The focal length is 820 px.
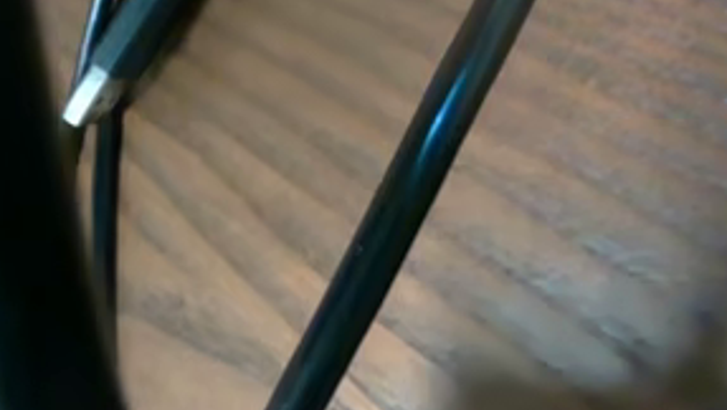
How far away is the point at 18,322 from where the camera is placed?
3.7 centimetres

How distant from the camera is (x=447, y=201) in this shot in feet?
0.40

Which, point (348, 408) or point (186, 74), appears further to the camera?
point (186, 74)

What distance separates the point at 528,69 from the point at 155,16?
76mm

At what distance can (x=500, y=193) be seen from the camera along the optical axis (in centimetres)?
11.7

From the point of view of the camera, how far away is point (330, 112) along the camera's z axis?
0.14 m

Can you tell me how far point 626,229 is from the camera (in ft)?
0.35

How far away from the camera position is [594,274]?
10.8 centimetres

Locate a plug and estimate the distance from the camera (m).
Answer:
(135, 34), 0.158 m

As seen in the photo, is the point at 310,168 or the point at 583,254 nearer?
the point at 583,254

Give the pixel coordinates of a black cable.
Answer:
(421, 158)

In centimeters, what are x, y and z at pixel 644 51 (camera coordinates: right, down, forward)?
(3.3, -1.8, 10.9)

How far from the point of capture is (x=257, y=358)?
0.14 meters

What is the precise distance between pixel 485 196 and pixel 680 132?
25 millimetres

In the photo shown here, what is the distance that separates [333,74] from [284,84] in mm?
10

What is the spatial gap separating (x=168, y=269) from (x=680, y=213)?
3.49 inches

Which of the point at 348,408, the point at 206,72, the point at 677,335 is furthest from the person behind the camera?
the point at 206,72

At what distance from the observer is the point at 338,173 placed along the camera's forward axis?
133 mm

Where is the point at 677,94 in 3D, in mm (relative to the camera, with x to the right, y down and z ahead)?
(36, -13, 106)
